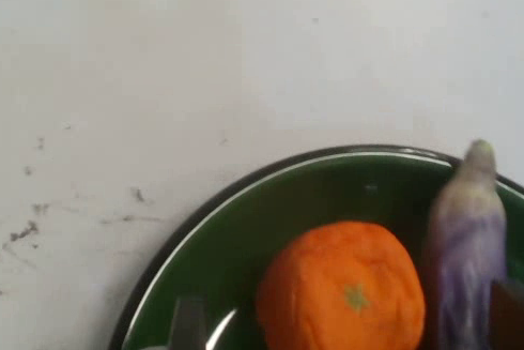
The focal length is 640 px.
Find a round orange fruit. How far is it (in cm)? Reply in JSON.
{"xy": [343, 304], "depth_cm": 22.6}
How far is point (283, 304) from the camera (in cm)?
23.1
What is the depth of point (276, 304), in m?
0.24
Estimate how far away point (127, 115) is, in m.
0.29
